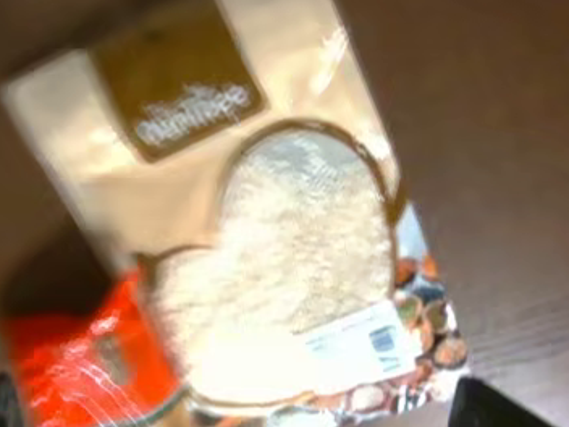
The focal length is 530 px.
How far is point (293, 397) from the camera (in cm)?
25.9
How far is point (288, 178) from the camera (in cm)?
25.4
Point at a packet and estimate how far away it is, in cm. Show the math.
Position in the image: (202, 130)
Edge pixels: (147, 12), (360, 419)
Size in the image = sqrt((360 - 147)^2 + (419 - 12)^2) = 459 px
True size: about 22.7 cm
Depth = focal length * true size / size in the image = 530 * 22.7 / 459 = 26.2 cm
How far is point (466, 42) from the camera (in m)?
0.274
